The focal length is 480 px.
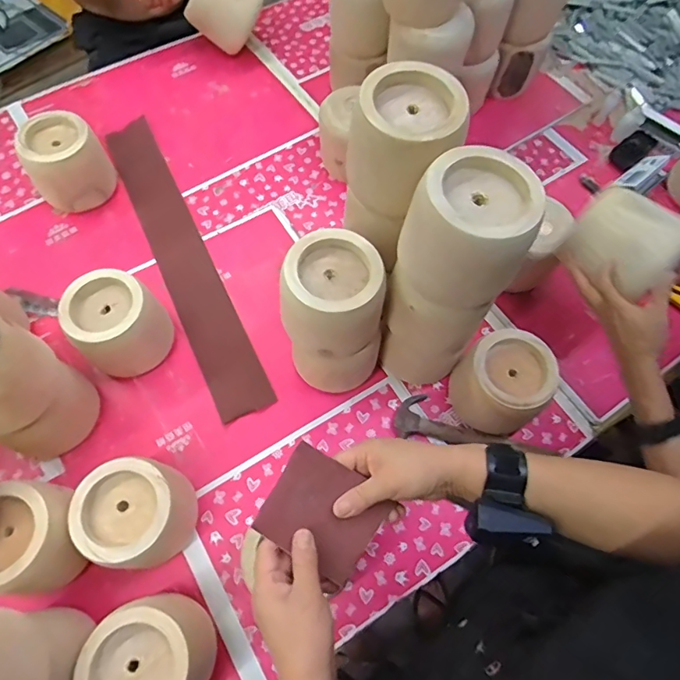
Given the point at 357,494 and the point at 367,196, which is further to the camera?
the point at 367,196

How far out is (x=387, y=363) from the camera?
2.623 feet

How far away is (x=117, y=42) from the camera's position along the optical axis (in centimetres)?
124.9

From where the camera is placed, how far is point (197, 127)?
40.91 inches

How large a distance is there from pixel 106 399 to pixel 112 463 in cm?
21.2

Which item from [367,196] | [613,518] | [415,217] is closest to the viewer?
[613,518]

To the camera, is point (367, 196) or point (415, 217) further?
point (367, 196)

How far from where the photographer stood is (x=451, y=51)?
0.82 metres

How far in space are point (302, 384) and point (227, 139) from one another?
0.58 metres

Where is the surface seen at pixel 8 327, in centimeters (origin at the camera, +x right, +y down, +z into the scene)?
(-39.8, -1.5, 58.0)

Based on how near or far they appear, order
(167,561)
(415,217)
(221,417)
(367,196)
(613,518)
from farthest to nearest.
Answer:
(221,417) > (167,561) > (367,196) > (415,217) > (613,518)

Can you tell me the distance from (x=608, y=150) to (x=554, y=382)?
0.63 metres

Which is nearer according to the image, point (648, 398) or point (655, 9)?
point (648, 398)

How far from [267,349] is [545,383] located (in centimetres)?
43.9

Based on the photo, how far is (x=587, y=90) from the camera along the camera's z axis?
44.18 inches

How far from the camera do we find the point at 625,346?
0.64 meters

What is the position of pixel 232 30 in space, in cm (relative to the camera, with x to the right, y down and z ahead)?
(-23.4, -67.5, 105.3)

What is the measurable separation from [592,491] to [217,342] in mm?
599

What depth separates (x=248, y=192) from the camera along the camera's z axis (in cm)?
96.5

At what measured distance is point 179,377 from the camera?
0.80 m

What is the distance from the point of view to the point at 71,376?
69.6 centimetres

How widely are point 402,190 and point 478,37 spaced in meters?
0.51

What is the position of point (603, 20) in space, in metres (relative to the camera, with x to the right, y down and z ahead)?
(0.625, -0.757, 1.145)
